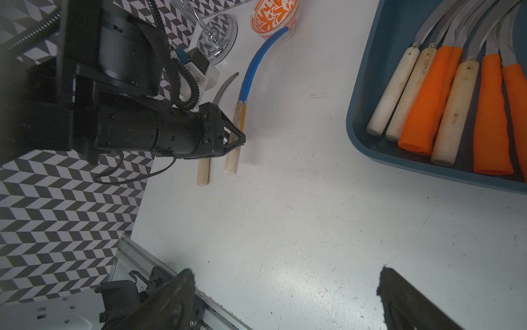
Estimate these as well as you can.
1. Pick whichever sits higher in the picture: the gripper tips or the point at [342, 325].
the gripper tips
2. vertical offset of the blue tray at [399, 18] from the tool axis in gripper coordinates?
15.6 centimetres up
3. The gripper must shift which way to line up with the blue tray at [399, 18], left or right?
right
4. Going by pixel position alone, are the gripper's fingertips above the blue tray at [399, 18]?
no
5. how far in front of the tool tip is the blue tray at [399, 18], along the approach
30.4 centimetres
